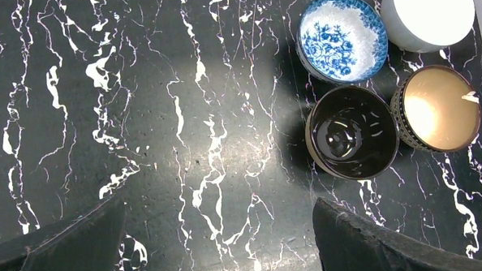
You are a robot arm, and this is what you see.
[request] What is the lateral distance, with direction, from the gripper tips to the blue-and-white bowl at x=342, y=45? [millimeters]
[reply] Right 164 mm.
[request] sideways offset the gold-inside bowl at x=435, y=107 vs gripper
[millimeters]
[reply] Right 290 mm.
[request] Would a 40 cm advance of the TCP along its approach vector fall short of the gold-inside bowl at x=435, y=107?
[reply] Nope.
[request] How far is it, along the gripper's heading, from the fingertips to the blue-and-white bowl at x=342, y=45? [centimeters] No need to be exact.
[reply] About 32 cm.
